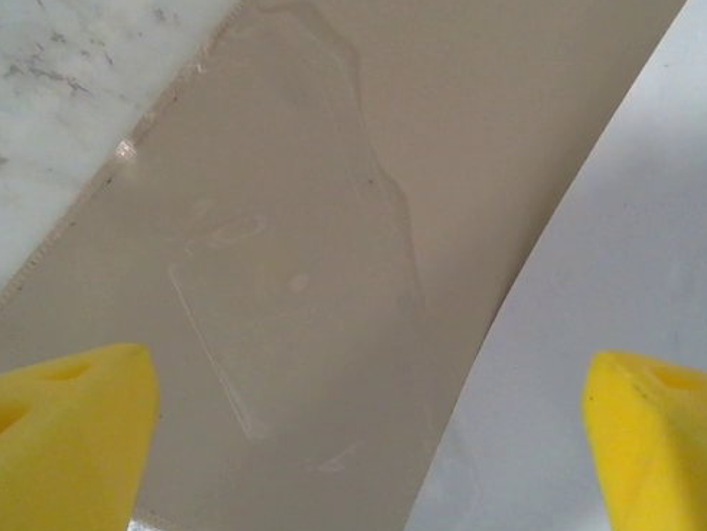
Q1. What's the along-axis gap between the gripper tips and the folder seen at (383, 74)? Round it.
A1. 5 inches along the approach axis.

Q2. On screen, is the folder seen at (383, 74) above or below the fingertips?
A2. The folder seen at (383, 74) appears above the fingertips in the frame.

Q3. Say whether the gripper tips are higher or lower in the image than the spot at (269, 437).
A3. In the image, the gripper tips appear higher than the spot at (269, 437).

